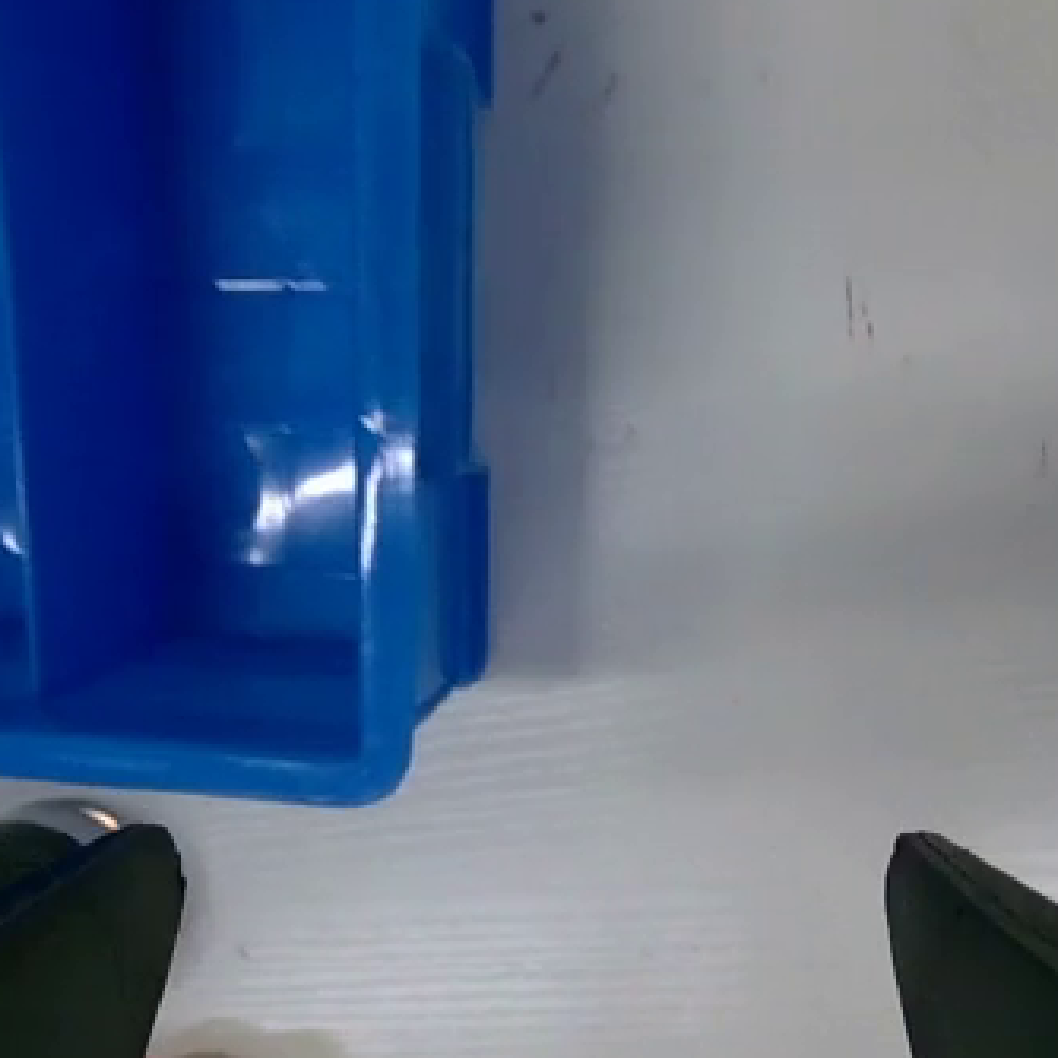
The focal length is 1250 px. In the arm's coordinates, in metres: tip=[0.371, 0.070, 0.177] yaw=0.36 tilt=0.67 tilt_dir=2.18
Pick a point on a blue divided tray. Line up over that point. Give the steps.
Blue divided tray: pixel (1, 296)
Where the gripper would land: (684, 633)
Gap right in the picture ≈ -0.130 m
Gap up in the picture ≈ 0.076 m
Picture right, in the arm's axes = (cos(yaw), sin(yaw)) = (cos(0.36), sin(0.36)) = (0.936, 0.352)
Picture up, in the arm's axes = (-sin(yaw), cos(yaw)) = (-0.352, 0.936)
Move = gap right × picture right + gap up × picture up = -0.130 × (0.936, 0.352) + 0.076 × (-0.352, 0.936) = (-0.148, 0.025) m
Goal = tip + move = (0.371, 0.070) + (-0.148, 0.025) = (0.223, 0.095) m
Distance to move = √((-0.148)² + 0.025²) = 0.150 m
Lined up before the move (within 0.02 m)? 0.150 ≥ 0.02, so no
